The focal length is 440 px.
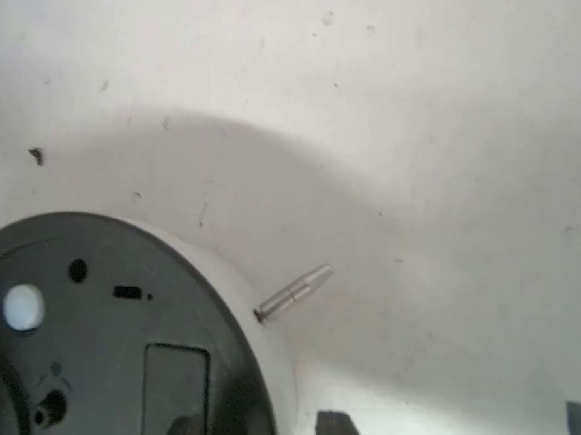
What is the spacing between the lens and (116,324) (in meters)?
0.107

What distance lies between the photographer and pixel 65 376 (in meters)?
0.109

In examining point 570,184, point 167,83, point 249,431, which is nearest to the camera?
point 249,431

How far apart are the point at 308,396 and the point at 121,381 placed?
66 millimetres

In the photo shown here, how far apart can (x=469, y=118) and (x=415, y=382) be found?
0.078m

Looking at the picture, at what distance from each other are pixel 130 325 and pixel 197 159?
2.73 inches

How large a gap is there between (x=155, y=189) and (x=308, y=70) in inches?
2.74

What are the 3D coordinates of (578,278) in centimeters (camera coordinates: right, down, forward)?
(7.9, 1.5, 13.8)

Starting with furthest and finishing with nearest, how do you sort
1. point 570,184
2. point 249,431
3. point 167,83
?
1. point 167,83
2. point 570,184
3. point 249,431

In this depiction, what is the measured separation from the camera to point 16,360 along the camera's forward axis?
0.112 m

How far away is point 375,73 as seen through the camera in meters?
0.148

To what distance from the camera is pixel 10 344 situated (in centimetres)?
11.3

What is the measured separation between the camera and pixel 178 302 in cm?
10.4

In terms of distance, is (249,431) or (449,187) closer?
(249,431)

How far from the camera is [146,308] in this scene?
0.105 meters

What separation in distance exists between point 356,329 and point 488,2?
10.6 centimetres

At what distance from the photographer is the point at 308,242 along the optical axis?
151mm

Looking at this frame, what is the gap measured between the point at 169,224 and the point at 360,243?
0.068 metres

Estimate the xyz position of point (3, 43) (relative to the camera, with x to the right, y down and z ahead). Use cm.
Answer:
(-13.0, -7.3, 17.6)

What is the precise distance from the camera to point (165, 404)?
0.343 ft

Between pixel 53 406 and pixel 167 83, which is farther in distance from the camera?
pixel 167 83

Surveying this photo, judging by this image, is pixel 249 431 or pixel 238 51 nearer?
pixel 249 431

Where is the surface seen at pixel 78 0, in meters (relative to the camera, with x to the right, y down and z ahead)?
(-0.091, -0.087, 0.170)
